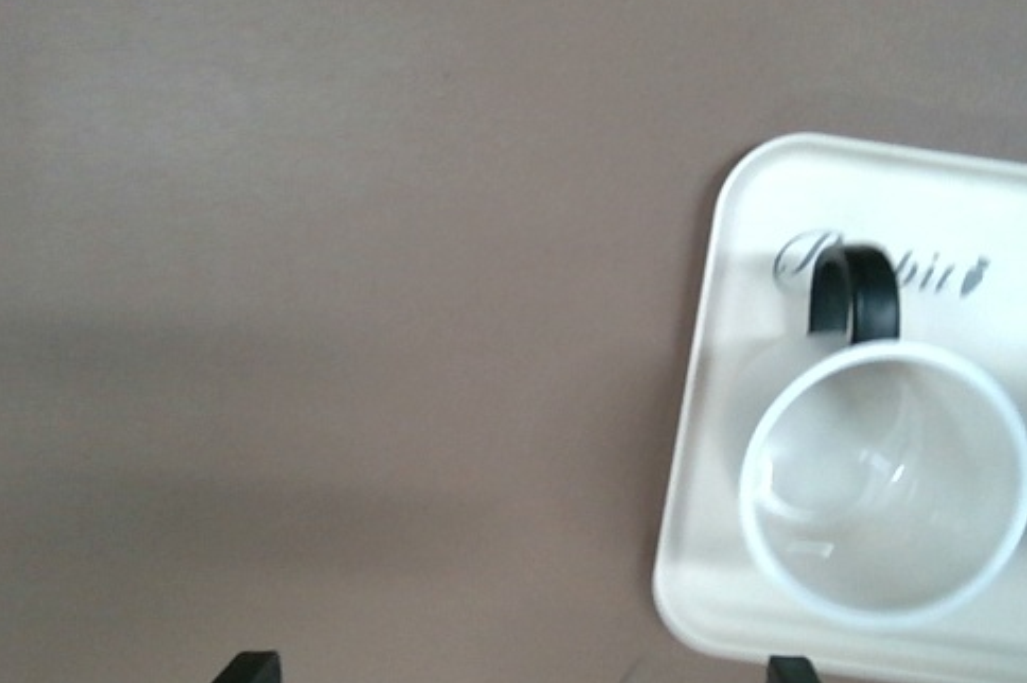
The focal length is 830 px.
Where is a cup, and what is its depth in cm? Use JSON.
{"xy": [888, 476], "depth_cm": 34.5}
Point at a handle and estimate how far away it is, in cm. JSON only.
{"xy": [854, 300], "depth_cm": 26.3}
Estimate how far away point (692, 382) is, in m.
0.338
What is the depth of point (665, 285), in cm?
34.0
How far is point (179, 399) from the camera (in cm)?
35.3
